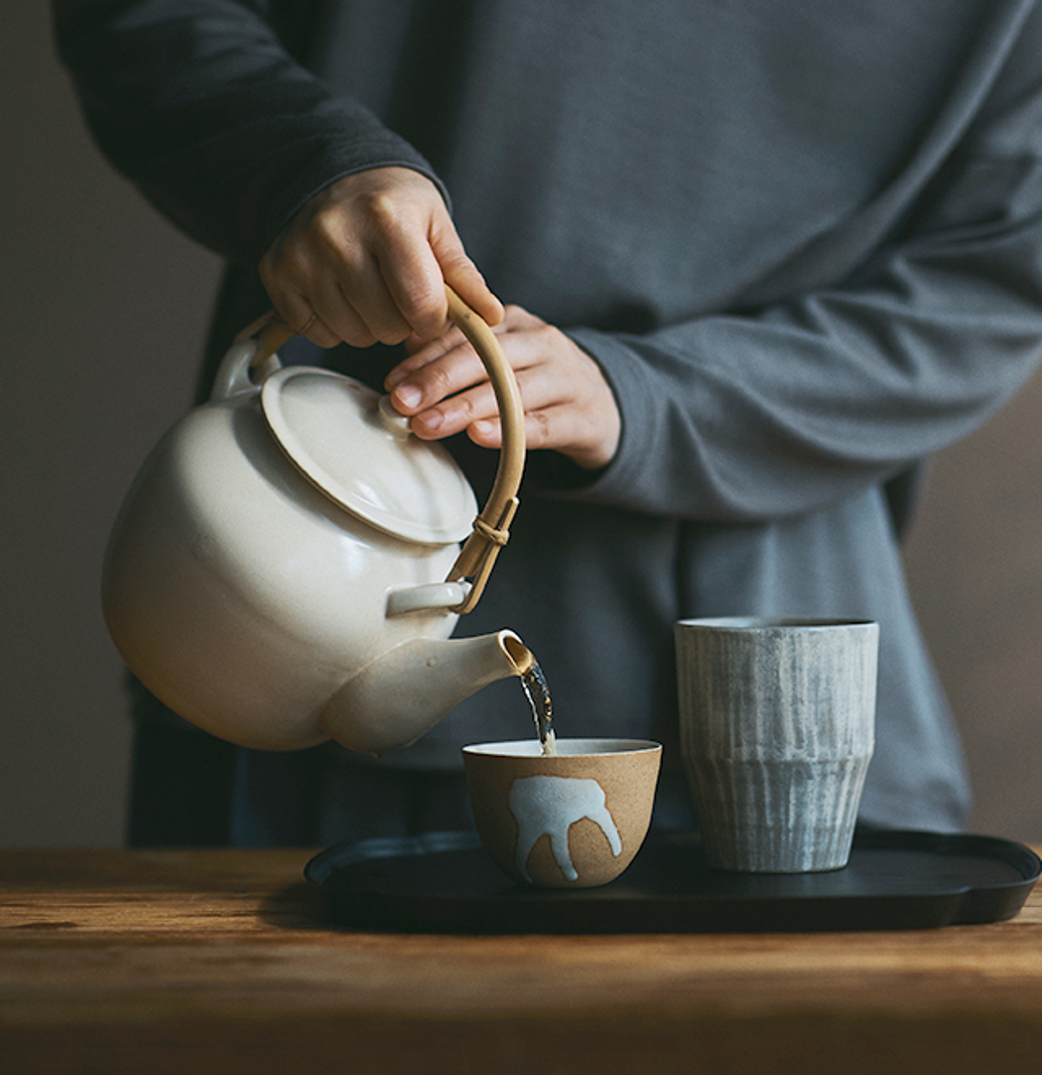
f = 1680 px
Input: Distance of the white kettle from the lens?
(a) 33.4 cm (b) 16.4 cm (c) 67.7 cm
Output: c
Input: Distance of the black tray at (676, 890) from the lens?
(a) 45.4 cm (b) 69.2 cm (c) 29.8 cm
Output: b
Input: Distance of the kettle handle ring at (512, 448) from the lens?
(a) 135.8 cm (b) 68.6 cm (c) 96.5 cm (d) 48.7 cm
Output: b
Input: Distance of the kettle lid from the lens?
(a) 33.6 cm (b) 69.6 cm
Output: b
